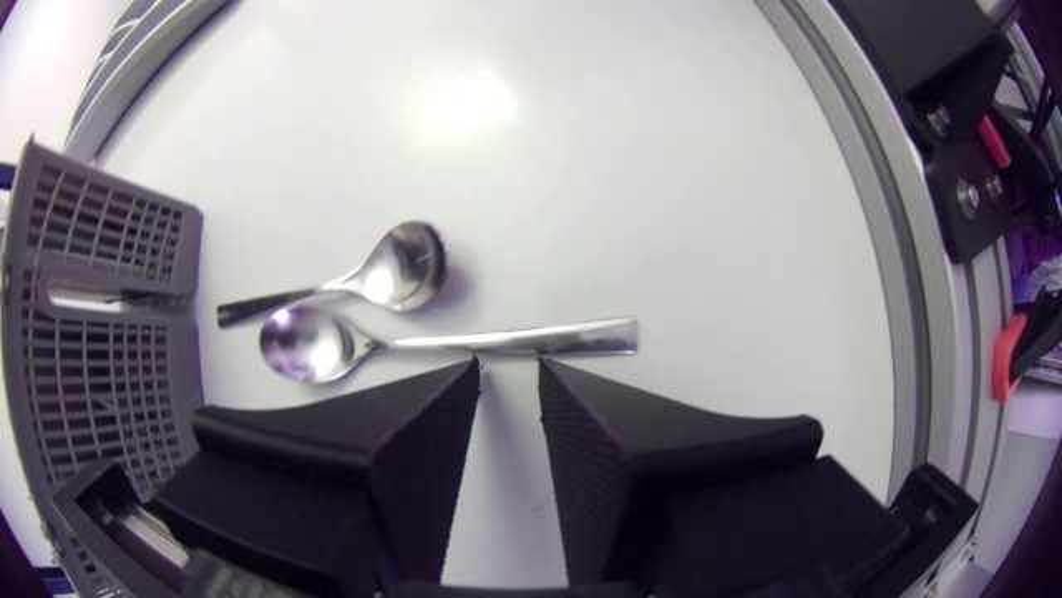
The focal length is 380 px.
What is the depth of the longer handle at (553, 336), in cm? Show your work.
True size ≈ 7.5 cm
Opposite edges: (400, 339), (637, 335)
Size in the image = √((637 − 400)² + (339 − 335)²) = 237 px
Depth = focal length × true size ÷ size in the image = 380 × 7.5 ÷ 237 = 12.0 cm
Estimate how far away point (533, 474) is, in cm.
10.7
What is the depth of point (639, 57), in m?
0.120
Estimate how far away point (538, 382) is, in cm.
11.0
